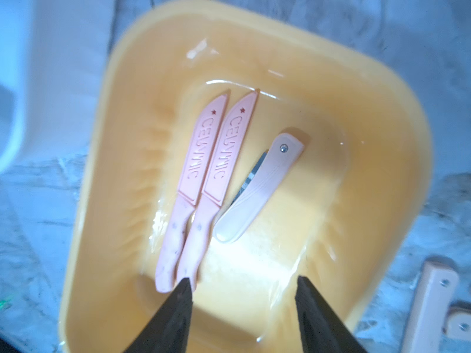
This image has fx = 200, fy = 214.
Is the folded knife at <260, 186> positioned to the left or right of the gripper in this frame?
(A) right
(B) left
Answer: A
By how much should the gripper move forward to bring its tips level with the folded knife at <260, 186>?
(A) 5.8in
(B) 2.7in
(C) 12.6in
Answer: B
